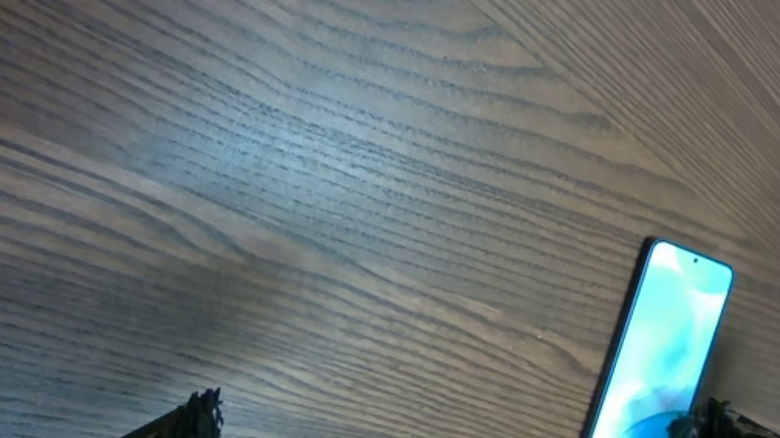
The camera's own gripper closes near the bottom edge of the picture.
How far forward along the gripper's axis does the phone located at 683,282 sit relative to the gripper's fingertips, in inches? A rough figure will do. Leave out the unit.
8

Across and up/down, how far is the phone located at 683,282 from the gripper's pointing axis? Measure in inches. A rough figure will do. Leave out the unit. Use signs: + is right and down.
6, 3

